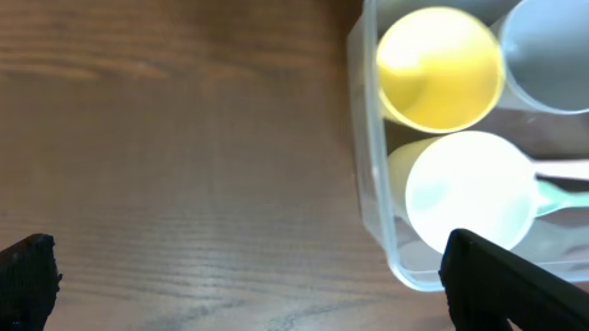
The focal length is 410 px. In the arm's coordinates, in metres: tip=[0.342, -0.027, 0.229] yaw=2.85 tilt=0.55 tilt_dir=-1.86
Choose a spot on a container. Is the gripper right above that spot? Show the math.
Container: pixel (579, 242)
Where the gripper would land: (240, 183)
Error right in the image ~ 0.280 m
Error up in the image ~ -0.045 m
Image right, in the arm's axes = (cos(yaw), sin(yaw)) = (cos(2.85), sin(2.85)) = (-0.958, 0.287)
Image up, in the arm's axes = (-sin(yaw), cos(yaw)) = (-0.287, -0.958)
Move = error right * image right + error up * image up = 0.280 * (-0.958, 0.287) + (-0.045) * (-0.287, -0.958) = (-0.255, 0.123) m
Target = tip + move = (0.342, -0.027) + (-0.255, 0.123) = (0.087, 0.096) m
Length of the move = sqrt((-0.255)**2 + 0.123**2) = 0.283 m
Lined up (within 0.02 m)? 0.283 >= 0.02, so no
